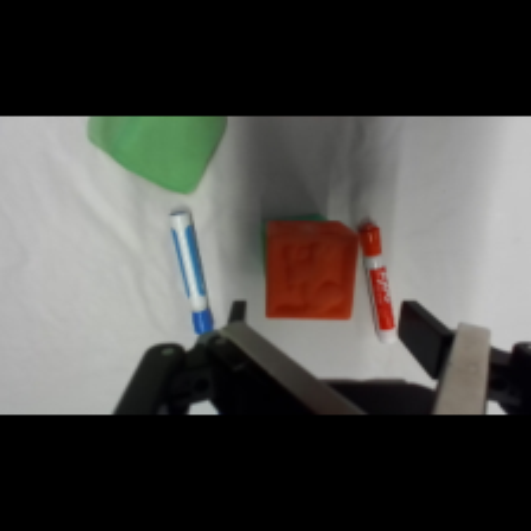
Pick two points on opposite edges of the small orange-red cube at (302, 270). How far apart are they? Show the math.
Real size: about 5.3 cm
Edges: (266, 270), (354, 270)
Size in pixels = 354 - 266 = 88 px
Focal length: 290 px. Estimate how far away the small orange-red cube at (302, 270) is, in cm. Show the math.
Depth = focal length * real size / size in pixels = 290 * 5.3 / 88 = 17.5 cm
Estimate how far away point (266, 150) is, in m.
0.244
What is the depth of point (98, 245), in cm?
27.0
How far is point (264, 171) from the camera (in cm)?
24.9
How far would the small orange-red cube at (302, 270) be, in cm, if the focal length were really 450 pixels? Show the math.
Depth = focal length * real size / size in pixels = 450 * 5.3 / 88 = 27.1 cm
